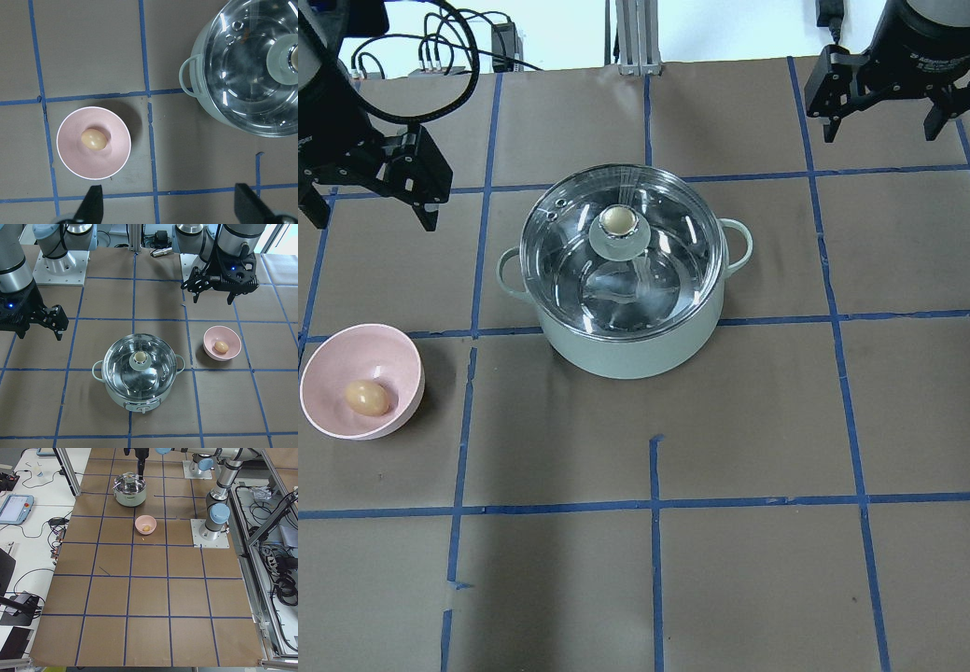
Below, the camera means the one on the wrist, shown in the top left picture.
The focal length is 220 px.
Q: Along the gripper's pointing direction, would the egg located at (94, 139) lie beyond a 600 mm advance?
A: no
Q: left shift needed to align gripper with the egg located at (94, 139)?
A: yes
